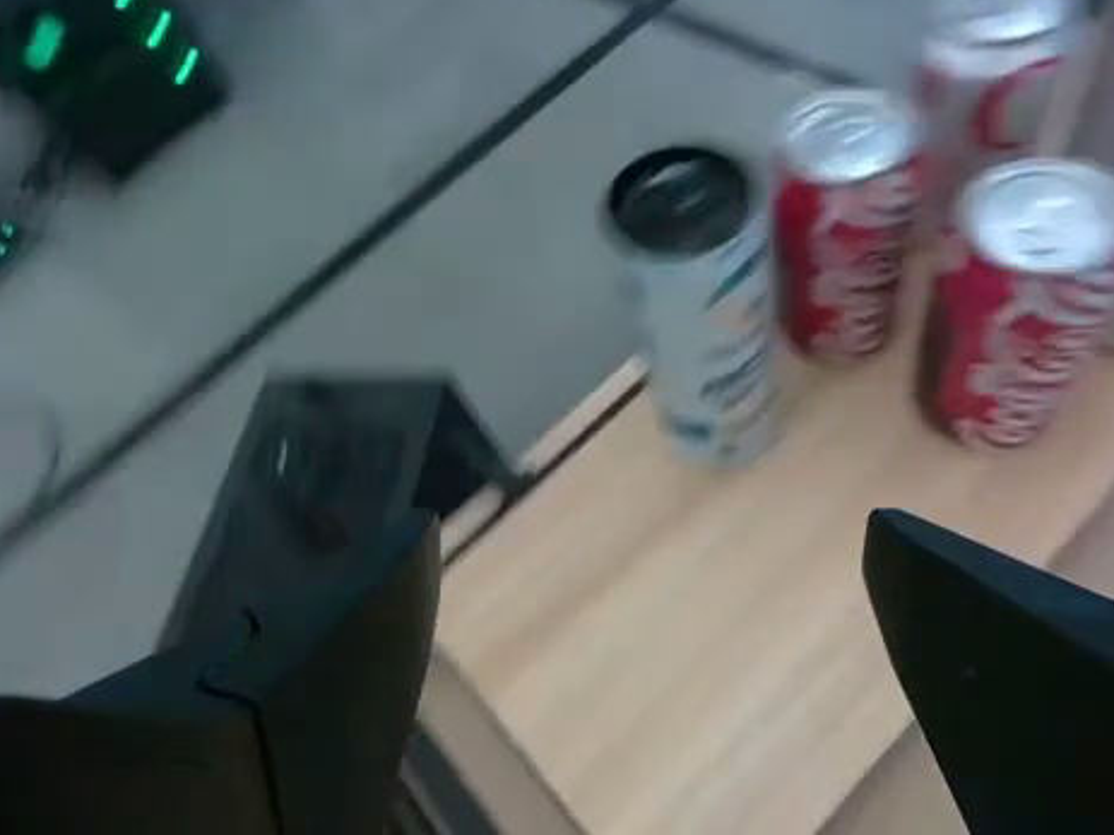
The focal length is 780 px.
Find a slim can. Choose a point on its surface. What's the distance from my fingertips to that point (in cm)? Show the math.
Where the fingertips would meet: pixel (654, 545), depth ≈ 11.0 cm
Slim can: pixel (1047, 210), depth ≈ 27.5 cm
Ahead = object depth - fingertip depth = 27.5 - 11.0 = 16.5 cm
Right of the fingertips ≈ 15.6 cm
Down from the fingertips ≈ -9.0 cm
Distance = √(ahead² + right² + down²) = √(16.5² + 15.6² + (-9.0)²) = 24.4 cm
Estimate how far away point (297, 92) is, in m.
2.284
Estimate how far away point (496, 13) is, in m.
2.243
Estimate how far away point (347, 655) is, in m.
0.074
